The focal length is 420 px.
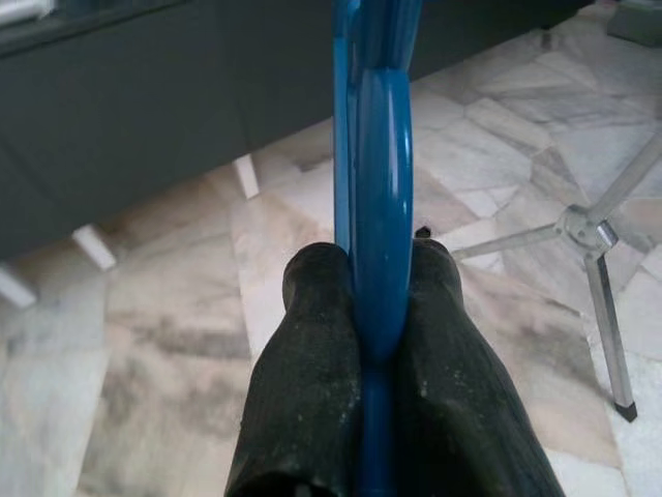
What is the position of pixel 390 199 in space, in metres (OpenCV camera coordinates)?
(0.008, -0.008, 0.064)

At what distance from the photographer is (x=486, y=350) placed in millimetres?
62

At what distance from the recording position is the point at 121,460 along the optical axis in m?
0.709

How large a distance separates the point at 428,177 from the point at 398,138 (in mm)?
1044

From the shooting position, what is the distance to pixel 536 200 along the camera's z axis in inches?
39.97

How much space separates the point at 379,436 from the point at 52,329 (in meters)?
1.016

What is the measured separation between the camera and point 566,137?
1.151 meters

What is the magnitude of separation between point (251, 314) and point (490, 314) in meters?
0.481

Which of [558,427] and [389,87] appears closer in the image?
[389,87]

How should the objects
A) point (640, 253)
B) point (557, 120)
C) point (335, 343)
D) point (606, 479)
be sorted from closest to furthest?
1. point (335, 343)
2. point (606, 479)
3. point (640, 253)
4. point (557, 120)

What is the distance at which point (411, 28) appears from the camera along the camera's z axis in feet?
0.207

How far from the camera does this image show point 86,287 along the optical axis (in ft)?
3.029

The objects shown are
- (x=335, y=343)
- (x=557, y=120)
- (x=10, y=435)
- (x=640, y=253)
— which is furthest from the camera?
(x=557, y=120)

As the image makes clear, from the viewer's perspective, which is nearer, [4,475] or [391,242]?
[391,242]

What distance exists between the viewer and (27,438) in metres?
0.741

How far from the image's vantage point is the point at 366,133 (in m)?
0.065

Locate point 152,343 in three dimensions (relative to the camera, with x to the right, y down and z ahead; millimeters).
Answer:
(-373, 183, 835)

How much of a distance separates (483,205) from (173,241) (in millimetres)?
744

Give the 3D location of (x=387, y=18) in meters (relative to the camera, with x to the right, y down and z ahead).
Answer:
(0.007, -0.035, 0.062)

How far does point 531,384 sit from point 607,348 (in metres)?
0.143

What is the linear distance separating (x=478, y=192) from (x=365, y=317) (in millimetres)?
1039

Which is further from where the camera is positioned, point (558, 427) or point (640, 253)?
point (640, 253)

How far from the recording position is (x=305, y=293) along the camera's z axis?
7.1 cm
